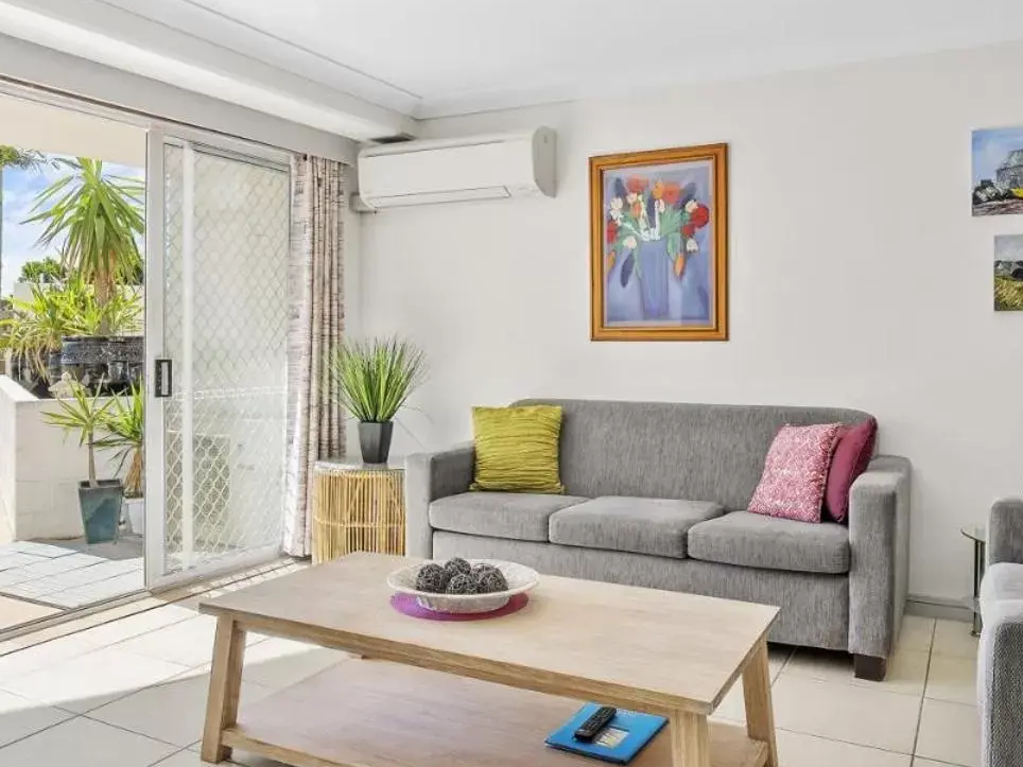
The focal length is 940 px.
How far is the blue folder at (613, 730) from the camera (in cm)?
261.9
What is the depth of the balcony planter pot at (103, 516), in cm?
570.3
